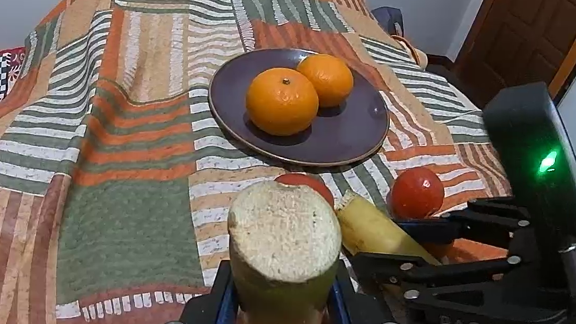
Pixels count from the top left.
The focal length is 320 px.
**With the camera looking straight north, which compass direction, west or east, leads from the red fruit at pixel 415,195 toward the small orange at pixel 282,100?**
west

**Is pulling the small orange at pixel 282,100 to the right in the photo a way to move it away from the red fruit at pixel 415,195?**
no

